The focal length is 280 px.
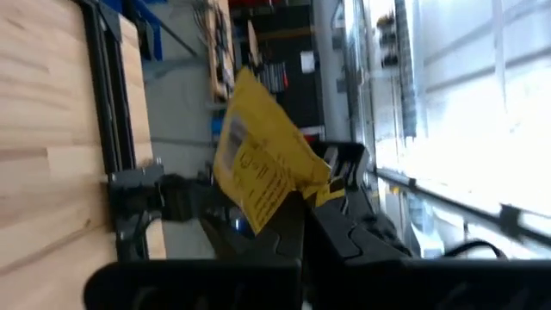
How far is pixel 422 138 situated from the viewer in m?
3.548

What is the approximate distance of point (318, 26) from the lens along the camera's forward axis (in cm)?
476.5

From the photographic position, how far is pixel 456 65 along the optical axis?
9.807ft

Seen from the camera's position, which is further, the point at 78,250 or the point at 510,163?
the point at 510,163

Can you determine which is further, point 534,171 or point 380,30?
point 380,30

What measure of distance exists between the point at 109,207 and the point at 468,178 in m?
3.163

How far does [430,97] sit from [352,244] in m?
3.957

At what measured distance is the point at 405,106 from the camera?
3793 millimetres

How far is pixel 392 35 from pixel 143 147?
15.323 ft

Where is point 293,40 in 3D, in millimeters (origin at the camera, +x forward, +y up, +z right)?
(4735, 1988, 262)

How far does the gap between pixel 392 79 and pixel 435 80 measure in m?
1.073

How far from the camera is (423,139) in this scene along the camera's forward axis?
11.627 feet

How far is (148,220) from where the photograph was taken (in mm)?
579

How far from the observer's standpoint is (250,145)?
0.126 m

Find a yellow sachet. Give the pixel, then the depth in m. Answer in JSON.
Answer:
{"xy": [262, 164], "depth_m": 0.122}

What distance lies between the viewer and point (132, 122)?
60.8 centimetres

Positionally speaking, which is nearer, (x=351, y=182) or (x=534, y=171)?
(x=351, y=182)

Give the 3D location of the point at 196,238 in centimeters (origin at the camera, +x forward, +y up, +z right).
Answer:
(335.4, -98.1, -97.8)
